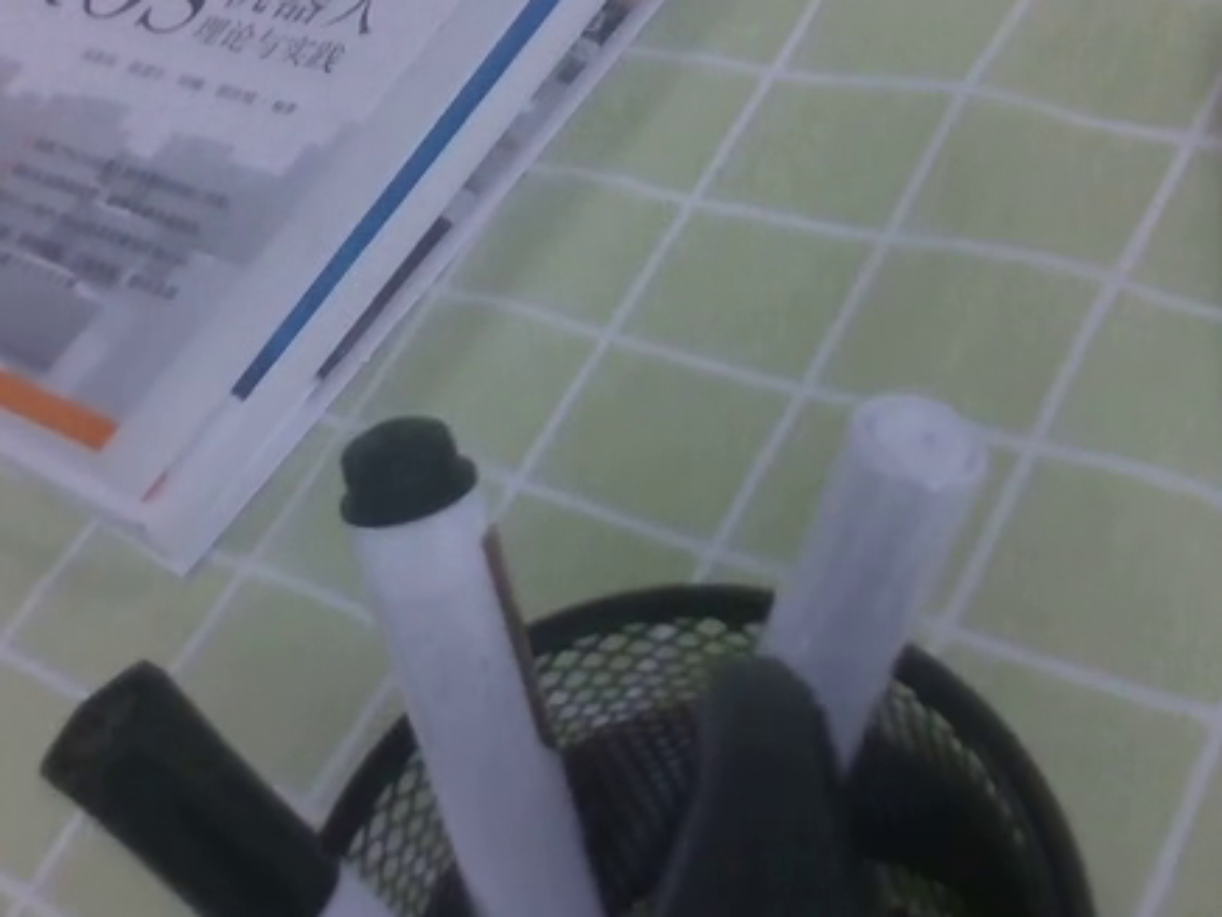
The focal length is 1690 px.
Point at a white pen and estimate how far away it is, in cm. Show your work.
Position in the image: (413, 506)
Endpoints: (424, 759), (544, 721)
Span in the image = √((544 − 424)² + (759 − 721)²) = 126 px
Physical span ≈ 1.4 cm
Distance = focal length × physical span ÷ span in the image = 1690 × 1.4 ÷ 126 = 18.8 cm
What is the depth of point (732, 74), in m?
0.399
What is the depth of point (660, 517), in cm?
33.6
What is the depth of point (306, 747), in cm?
33.5
